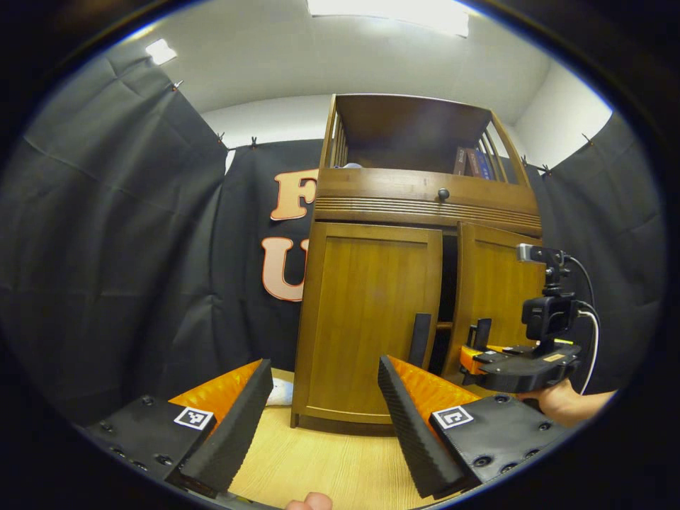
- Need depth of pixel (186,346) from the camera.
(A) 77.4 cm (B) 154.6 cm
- A
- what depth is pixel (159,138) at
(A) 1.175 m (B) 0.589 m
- B
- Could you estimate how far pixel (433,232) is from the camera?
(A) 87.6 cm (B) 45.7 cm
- B
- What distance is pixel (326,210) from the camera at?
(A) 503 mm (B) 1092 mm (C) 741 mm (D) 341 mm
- A
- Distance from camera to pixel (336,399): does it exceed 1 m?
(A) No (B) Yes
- A
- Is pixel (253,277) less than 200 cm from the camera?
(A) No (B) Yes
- B
